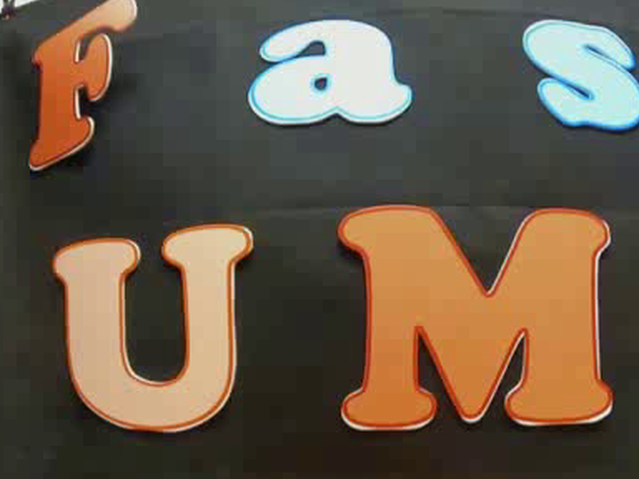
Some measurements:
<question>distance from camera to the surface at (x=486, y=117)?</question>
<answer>818mm</answer>
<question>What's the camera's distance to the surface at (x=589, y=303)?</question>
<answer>699mm</answer>
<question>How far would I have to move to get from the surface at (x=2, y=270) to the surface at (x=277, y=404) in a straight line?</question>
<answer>525mm</answer>
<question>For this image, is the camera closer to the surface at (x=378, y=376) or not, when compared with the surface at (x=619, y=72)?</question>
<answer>yes</answer>
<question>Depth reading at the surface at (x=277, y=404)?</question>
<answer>678mm</answer>
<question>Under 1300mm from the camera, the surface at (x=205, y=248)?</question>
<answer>yes</answer>
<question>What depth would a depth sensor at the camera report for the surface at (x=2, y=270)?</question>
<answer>777mm</answer>
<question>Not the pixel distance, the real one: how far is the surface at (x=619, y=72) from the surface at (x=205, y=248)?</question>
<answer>827mm</answer>
